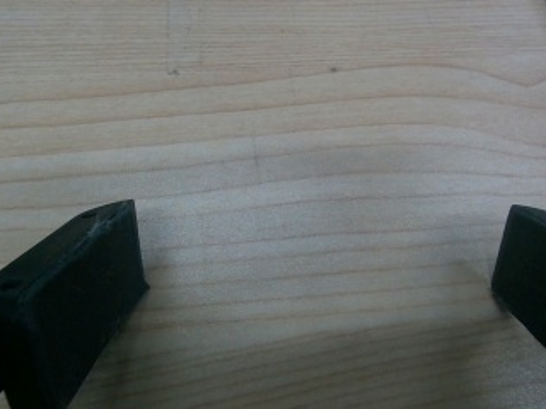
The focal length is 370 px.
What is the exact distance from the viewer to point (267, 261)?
0.332 ft

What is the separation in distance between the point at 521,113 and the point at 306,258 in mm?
88

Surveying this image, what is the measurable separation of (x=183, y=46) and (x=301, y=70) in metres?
0.044

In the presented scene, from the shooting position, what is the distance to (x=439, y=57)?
0.131 m

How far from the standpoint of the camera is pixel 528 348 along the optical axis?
9.0 cm

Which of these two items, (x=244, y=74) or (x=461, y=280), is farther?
(x=244, y=74)

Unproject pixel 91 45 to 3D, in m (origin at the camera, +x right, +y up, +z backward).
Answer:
(-0.066, 0.058, -0.136)

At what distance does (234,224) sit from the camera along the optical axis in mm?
106

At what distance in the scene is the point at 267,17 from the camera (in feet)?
0.461

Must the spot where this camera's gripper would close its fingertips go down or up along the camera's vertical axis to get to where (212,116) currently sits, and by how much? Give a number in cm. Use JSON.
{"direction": "up", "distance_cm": 3.6}

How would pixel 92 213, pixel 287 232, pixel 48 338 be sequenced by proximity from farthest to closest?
1. pixel 287 232
2. pixel 92 213
3. pixel 48 338

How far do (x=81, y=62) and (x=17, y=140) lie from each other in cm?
3.6

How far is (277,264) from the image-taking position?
101 millimetres

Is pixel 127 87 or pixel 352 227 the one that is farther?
pixel 127 87

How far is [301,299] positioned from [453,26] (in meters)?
0.118

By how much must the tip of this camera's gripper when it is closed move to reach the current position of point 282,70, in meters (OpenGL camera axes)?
(-0.009, 0.054, -0.016)

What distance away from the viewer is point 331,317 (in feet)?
0.310

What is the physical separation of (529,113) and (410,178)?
0.050m

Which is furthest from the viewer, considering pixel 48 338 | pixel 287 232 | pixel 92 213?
pixel 287 232

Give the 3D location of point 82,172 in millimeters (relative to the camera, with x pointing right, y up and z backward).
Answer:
(-58, 10, -114)

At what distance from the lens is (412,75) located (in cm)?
12.8

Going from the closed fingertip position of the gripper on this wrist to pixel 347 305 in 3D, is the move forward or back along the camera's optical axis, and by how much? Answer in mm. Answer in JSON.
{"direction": "back", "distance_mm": 18}

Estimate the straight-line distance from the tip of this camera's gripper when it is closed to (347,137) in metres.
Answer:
0.031

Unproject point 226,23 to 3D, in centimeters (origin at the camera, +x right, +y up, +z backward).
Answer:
(-1.8, 6.9, -14.0)

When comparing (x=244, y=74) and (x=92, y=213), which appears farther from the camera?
(x=244, y=74)

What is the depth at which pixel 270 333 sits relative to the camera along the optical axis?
93 millimetres

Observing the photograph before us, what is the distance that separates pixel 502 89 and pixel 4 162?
164mm
